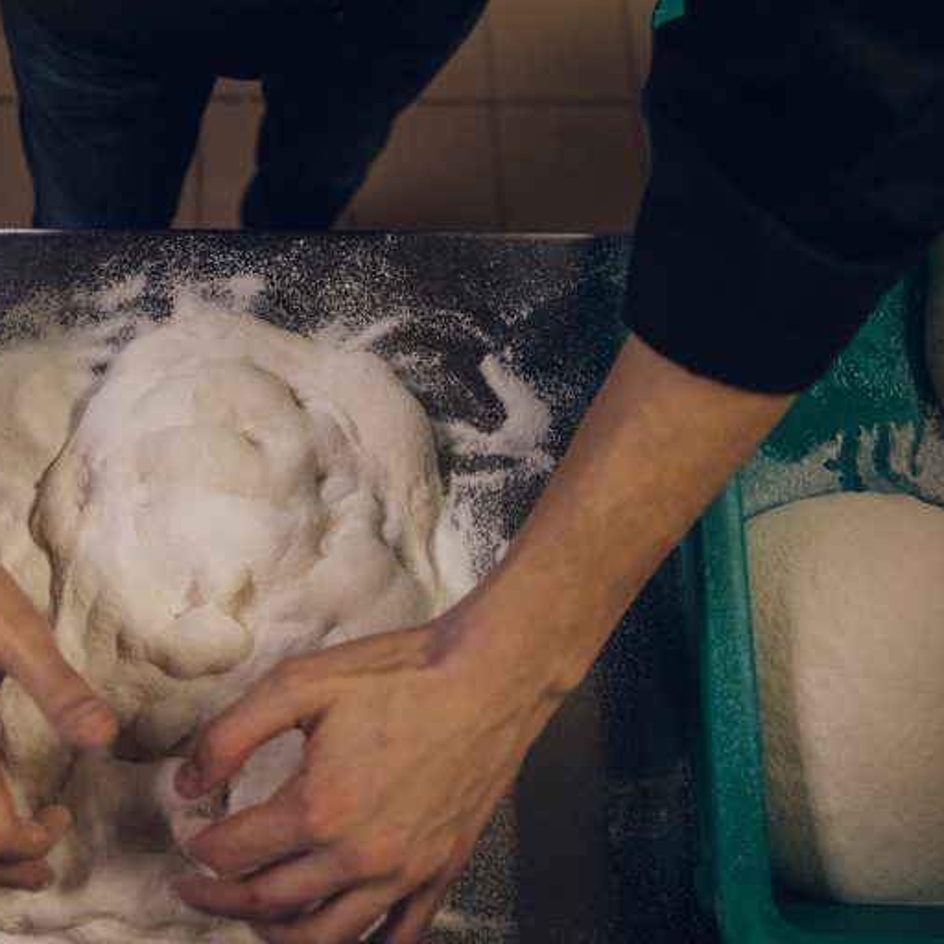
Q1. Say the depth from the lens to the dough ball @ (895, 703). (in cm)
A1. 77.1 cm

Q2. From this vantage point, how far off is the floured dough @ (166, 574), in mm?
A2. 767 mm

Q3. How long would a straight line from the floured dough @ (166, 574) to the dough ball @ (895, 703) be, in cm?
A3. 35.9 cm

